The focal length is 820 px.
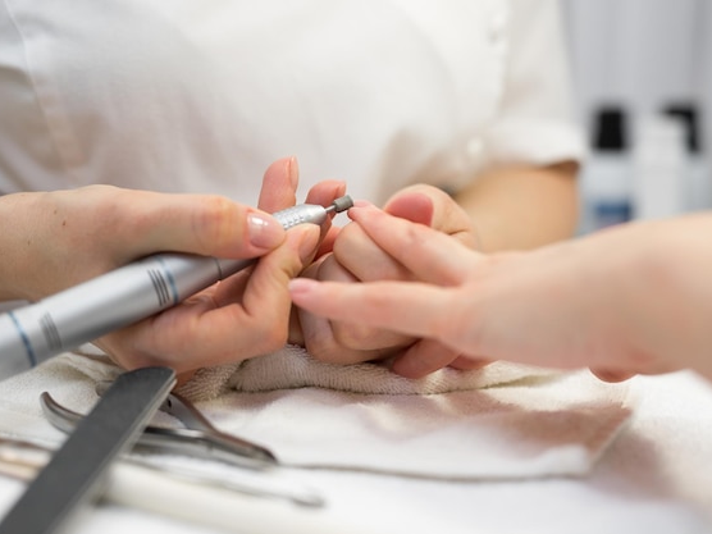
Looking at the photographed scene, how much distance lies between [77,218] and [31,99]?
0.60 ft

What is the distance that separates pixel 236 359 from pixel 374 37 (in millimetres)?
335

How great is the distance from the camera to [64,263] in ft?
1.36

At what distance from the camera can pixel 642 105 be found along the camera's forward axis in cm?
127

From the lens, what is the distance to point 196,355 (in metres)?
0.39

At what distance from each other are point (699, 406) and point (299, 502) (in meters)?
0.23

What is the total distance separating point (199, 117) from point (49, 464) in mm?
331

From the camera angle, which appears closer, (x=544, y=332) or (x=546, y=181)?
(x=544, y=332)

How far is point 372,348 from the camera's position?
17.1 inches

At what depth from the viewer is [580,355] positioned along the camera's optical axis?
13.0 inches

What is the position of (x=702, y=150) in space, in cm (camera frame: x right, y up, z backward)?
(52, 18, -124)

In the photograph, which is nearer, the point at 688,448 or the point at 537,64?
the point at 688,448

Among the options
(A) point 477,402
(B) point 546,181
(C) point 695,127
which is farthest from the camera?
(C) point 695,127

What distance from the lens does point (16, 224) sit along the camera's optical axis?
44 cm

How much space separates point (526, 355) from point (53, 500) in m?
0.19

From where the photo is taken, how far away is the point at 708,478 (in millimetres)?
330

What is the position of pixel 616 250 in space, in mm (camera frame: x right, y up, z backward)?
(100, 6, -315)

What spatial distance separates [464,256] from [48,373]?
0.24m

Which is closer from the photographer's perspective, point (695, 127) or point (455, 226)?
point (455, 226)

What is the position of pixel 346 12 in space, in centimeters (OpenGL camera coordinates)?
(-1, 20, -63)

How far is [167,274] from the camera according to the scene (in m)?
0.39

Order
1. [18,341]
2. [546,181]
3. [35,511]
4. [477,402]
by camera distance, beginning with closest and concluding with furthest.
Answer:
[35,511] < [18,341] < [477,402] < [546,181]

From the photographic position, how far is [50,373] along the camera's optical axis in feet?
1.51
